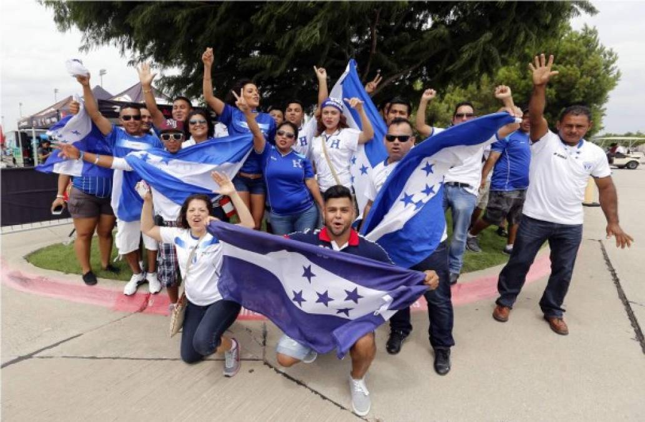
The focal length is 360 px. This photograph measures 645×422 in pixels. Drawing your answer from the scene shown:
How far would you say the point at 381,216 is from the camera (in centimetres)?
284

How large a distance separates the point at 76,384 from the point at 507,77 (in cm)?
2839

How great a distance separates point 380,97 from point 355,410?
560 cm

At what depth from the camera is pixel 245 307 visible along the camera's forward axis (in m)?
2.65

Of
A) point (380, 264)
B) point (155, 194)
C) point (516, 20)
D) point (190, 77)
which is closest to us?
point (380, 264)

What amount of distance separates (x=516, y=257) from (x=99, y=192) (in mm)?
4351

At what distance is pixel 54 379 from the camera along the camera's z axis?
262 cm

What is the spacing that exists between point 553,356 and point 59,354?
402 centimetres

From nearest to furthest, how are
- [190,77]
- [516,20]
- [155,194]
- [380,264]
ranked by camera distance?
[380,264] → [155,194] → [516,20] → [190,77]

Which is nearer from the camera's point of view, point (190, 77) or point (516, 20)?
point (516, 20)

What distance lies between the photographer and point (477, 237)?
5.91 meters

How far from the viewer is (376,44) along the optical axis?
224 inches

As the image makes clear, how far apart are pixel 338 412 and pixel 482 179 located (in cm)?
392

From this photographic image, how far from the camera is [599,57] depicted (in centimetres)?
2383

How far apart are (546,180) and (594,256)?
316cm

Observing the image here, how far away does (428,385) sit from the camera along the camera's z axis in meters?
2.58

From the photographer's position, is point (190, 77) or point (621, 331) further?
point (190, 77)

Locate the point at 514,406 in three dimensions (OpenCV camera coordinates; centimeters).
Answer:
(127, 129, 236)

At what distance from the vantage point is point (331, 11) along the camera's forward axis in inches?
161

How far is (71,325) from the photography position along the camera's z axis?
3.37 meters

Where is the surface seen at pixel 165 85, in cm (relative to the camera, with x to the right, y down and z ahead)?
(-256, -204, 583)

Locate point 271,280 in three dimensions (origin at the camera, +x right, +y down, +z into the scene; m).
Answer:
(-0.37, 0.50, 2.57)
